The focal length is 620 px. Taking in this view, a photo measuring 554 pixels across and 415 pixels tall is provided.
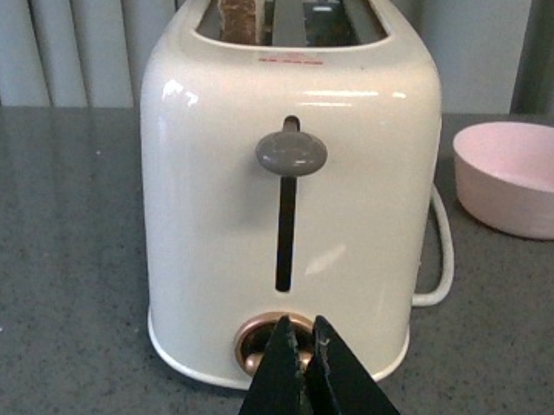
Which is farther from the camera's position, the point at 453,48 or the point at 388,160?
the point at 453,48

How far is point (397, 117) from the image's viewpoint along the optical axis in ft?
0.755

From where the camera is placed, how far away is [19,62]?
1.993 ft

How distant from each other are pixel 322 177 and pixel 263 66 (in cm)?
4.7

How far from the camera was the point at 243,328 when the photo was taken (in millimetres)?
261

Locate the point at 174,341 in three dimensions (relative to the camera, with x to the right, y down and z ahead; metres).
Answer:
(-0.048, 0.062, 0.282)

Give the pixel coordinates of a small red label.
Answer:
(291, 59)

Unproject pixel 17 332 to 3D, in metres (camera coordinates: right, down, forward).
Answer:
(-0.143, 0.069, 0.330)

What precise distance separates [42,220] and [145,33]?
0.807ft

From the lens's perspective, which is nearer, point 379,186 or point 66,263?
point 379,186

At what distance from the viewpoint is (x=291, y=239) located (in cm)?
24.2

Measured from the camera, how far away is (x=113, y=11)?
0.581 m

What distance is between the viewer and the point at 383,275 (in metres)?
0.262

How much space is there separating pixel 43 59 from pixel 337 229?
0.484 meters

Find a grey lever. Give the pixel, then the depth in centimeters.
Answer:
(291, 151), 20.1 centimeters

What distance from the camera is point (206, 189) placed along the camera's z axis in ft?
0.778

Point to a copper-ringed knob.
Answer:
(257, 349)

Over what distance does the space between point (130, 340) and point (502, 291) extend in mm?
226

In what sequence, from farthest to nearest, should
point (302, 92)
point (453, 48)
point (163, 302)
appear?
point (453, 48) → point (163, 302) → point (302, 92)

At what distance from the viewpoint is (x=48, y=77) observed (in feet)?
2.046
